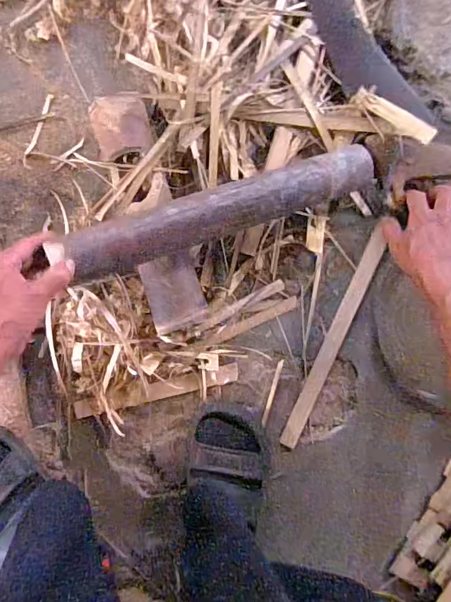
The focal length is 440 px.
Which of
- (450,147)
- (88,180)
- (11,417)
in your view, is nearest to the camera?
(11,417)

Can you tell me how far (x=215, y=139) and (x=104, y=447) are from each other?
43.5 centimetres

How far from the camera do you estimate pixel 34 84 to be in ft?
1.88

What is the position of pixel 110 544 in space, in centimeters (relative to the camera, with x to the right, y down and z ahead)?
(-16.2, 33.2, 58.7)

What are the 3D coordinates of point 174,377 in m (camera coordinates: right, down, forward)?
(-0.073, 0.102, 0.581)

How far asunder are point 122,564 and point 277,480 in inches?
9.42

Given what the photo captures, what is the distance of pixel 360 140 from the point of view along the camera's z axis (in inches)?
24.27

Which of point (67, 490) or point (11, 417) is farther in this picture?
point (67, 490)

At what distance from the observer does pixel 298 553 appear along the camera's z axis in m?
0.60

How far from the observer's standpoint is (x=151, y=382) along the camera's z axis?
57.7 cm

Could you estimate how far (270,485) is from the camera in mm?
597

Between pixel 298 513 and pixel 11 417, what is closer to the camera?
pixel 11 417

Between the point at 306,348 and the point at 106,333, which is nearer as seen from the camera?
the point at 106,333

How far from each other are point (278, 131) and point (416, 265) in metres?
0.25

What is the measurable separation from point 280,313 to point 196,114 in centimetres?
28.5

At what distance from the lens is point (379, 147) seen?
0.62m

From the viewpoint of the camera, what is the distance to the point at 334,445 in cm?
62.5

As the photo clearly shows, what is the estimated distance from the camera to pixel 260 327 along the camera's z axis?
607 millimetres

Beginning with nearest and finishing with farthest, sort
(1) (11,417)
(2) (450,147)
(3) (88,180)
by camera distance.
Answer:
(1) (11,417), (3) (88,180), (2) (450,147)

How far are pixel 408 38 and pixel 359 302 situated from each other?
1.237 ft

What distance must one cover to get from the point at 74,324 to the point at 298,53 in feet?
1.57

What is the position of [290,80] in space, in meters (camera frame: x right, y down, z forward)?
(0.082, -0.298, 0.607)

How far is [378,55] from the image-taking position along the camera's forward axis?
0.62 metres
